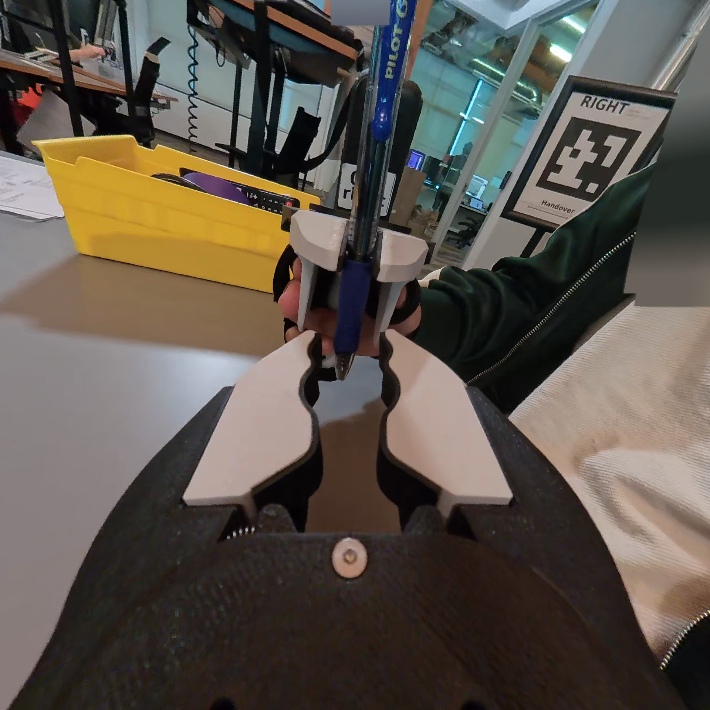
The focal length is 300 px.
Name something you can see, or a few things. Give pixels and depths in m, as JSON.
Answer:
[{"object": "framed marker sign", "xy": [584, 154], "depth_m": 0.725}, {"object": "blue pen", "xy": [349, 307], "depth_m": 0.117}, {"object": "yellow bin", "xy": [154, 215], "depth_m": 0.311}, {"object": "grey table", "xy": [96, 384], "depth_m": 0.208}]

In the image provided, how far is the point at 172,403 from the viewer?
0.215 m

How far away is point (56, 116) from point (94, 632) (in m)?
3.539

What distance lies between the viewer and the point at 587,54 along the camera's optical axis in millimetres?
2109

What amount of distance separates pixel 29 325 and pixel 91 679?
0.299 metres

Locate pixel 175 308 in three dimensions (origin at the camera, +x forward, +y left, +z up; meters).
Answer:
(0.307, 0.185, 0.048)

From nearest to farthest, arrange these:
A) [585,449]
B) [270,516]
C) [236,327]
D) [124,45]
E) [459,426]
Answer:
[270,516] < [459,426] < [585,449] < [236,327] < [124,45]

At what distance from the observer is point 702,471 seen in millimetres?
198

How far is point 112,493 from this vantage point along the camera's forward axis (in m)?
0.159

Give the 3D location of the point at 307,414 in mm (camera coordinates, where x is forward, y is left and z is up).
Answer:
(83, 13, -17)

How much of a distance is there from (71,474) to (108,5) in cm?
166.8

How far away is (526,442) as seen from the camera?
0.247 ft

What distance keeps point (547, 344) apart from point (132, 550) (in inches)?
14.73

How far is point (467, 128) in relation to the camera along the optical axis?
15.748ft

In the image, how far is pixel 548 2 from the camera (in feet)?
8.623

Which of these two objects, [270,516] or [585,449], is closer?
[270,516]

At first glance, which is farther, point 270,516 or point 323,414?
point 323,414

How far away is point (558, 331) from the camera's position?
1.052 ft
